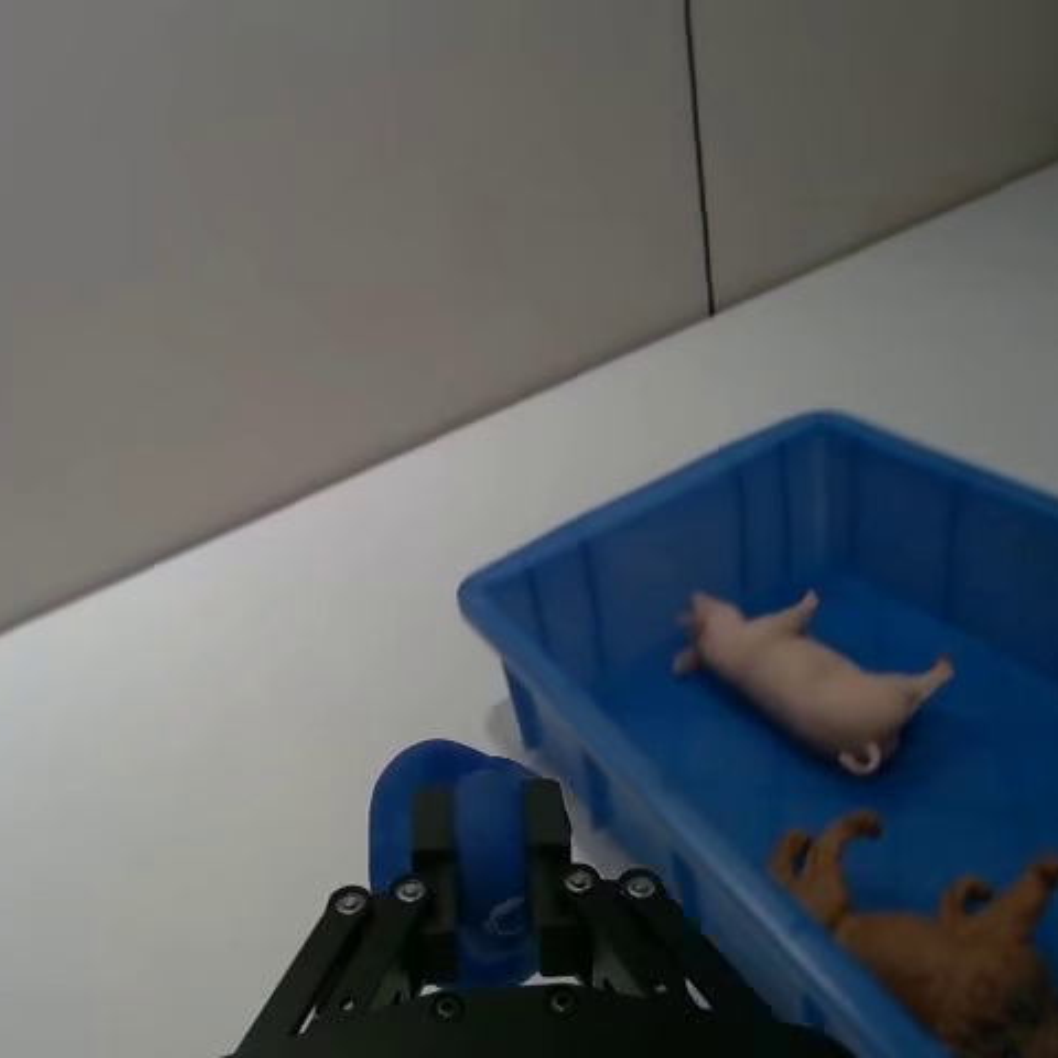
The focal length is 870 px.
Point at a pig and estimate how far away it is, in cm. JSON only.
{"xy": [845, 710], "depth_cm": 26.8}
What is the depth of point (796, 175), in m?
0.62
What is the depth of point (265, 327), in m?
0.48
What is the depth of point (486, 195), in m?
0.52
